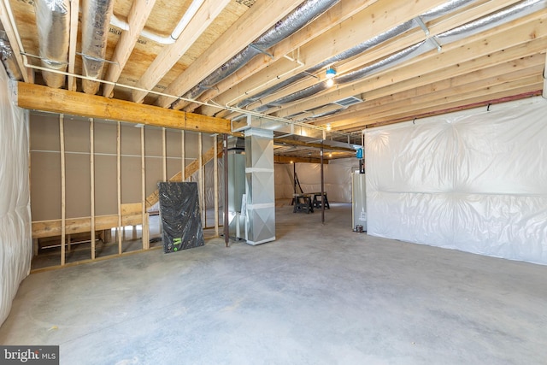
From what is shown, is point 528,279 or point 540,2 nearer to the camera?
point 540,2

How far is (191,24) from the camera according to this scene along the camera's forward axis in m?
2.10

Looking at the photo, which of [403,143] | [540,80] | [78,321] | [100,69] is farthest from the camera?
[403,143]

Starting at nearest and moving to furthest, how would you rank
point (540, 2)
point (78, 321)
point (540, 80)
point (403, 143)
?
point (540, 2), point (78, 321), point (540, 80), point (403, 143)

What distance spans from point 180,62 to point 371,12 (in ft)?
7.34

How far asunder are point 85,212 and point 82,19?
115 inches

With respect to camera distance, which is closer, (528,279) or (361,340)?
(361,340)

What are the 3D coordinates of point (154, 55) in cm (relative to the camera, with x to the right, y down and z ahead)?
(-142, -152, 284)

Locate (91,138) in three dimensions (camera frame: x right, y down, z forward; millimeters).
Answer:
(-2930, -703, 3854)

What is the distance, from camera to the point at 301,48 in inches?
107

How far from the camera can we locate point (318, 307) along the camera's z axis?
2.33 metres

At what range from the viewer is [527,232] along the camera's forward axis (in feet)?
11.8

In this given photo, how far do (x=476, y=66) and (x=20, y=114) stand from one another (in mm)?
5593

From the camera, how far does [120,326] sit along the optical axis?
2076 millimetres

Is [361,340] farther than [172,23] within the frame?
No

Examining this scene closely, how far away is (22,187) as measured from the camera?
293 centimetres

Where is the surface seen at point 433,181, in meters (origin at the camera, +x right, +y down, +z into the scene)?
(3.00, -0.02, 4.48)

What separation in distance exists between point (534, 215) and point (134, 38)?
5.56 m

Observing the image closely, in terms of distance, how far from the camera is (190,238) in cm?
455

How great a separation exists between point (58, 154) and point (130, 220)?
4.76ft

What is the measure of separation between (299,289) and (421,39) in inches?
111

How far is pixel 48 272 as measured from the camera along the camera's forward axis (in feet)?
11.1

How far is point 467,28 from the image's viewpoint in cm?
208
